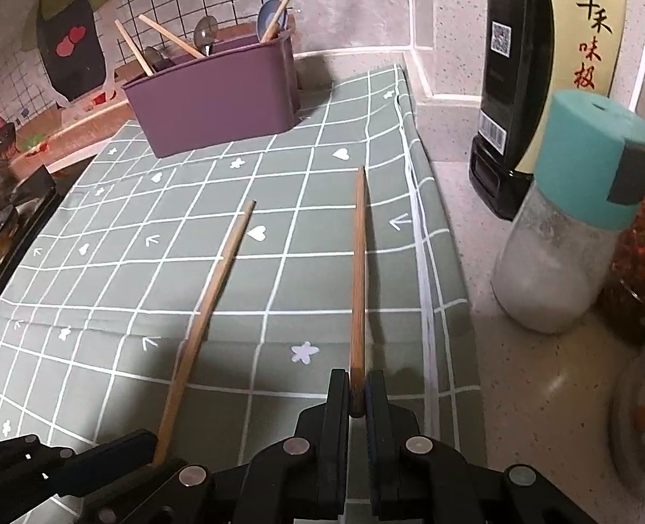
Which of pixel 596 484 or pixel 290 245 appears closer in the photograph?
pixel 596 484

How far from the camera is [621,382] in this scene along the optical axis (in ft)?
0.368

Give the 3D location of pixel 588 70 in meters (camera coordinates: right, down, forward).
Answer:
(0.142, -0.113, 0.120)

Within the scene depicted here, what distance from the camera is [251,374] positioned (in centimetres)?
16.2

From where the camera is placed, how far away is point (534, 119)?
0.153 m

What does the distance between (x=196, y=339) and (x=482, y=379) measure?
0.514 ft

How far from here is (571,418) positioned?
117 mm

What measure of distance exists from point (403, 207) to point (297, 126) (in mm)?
189

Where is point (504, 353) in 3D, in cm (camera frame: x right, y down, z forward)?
(9.2, 4.6, 14.9)

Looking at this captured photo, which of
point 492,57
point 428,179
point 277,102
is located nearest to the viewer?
point 492,57

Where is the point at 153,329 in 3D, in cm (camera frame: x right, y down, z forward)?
(-10.9, 4.0, 19.3)

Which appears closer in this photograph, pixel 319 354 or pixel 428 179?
pixel 319 354

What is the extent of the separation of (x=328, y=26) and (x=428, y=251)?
1.168 ft

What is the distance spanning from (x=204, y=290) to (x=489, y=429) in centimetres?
18.3

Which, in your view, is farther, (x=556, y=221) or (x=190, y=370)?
(x=190, y=370)

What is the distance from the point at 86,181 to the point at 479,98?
0.476m

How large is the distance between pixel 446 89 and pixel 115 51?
505mm

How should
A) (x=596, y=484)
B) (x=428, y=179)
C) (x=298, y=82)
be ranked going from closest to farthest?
1. (x=596, y=484)
2. (x=428, y=179)
3. (x=298, y=82)

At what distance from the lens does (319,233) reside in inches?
8.92

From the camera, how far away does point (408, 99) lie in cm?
29.3

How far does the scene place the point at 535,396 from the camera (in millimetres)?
130

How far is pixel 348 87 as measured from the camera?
1.255ft

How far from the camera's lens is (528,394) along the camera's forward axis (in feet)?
0.431
